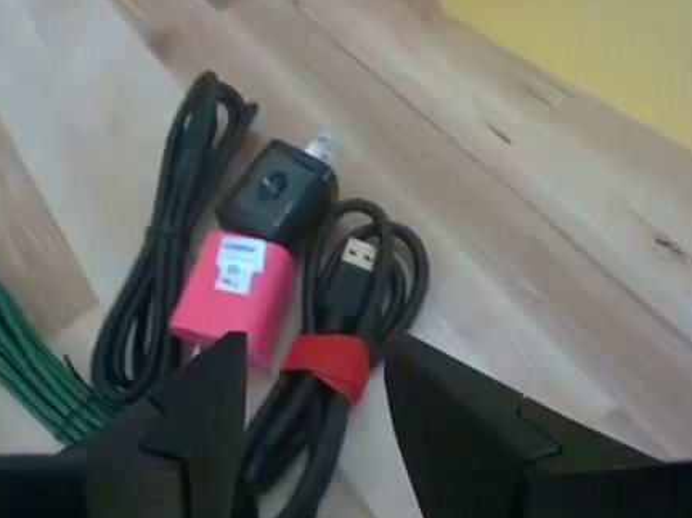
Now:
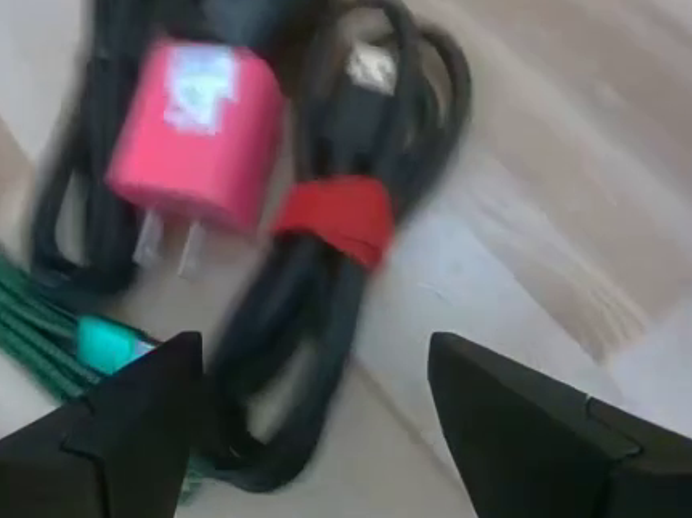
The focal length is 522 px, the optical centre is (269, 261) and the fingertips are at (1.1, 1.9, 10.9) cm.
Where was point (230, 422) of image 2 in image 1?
[245, 510]
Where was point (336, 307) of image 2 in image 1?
[327, 428]
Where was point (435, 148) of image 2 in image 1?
[402, 313]
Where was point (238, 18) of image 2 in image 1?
[269, 217]
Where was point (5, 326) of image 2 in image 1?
[74, 427]
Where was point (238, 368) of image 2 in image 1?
[254, 466]
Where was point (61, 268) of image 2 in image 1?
[121, 384]
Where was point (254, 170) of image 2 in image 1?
[272, 323]
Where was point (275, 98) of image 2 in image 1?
[291, 273]
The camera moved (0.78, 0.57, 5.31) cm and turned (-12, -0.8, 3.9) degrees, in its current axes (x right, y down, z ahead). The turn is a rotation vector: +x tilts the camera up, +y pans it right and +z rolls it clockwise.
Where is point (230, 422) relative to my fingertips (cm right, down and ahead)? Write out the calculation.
In image 1: (245, 510)
Lens distortion: small
With the camera's turn undone = (245, 510) rotated by (12, 0.8, -3.9) degrees = (266, 387)
Shift in x = 266 − 230 = 36 px
Pixels from centre = 266 − 269 = -3 px
Depth = (focal length × move right − pixels from centre × move ahead) ÷ shift = (522 × 0.78 − (-3) × 5.31) ÷ 36 = (407.16 − (-15.93)) ÷ 36 = 423.09 ÷ 36 = 11.8 cm
Right of the camera = (x − centre x) × depth ÷ focal length = (230 − 269) × 11.8 ÷ 522 = -0.9 cm
Down from the camera = (y − centre y) × depth ÷ focal length = (422 − 261) × 11.8 ÷ 522 = 3.6 cm
From the fingertips = (right, down, depth) − fingertips = (-0.9, 3.6, 11.8) − (1.1, 1.9, 10.9) = (-2.0, 1.7, 0.9) cm
Is that point where the fingertips would close? no
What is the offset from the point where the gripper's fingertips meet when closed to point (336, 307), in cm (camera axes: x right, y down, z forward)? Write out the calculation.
In image 1: (327, 428)
Lens distortion: small
With the camera's turn undone = (327, 428) rotated by (12, 0.8, -3.9) degrees = (339, 309)
Shift in x = 339 − 336 = 3 px, too small to triangulate
Depth by eye ≈ 11.7 cm
Right of the camera = (x − centre x) × depth ÷ focal length = (336 − 269) × 11.7 ÷ 522 = 1.5 cm
Down from the camera = (y − centre y) × depth ÷ focal length = (307 − 261) × 11.7 ÷ 522 = 1.0 cm
From the fingertips = (right, down, depth) − fingertips = (1.5, 1.0, 11.7) − (1.1, 1.9, 10.9) = (0.4, -0.9, 0.8) cm
Is that point where the fingertips would close? maybe
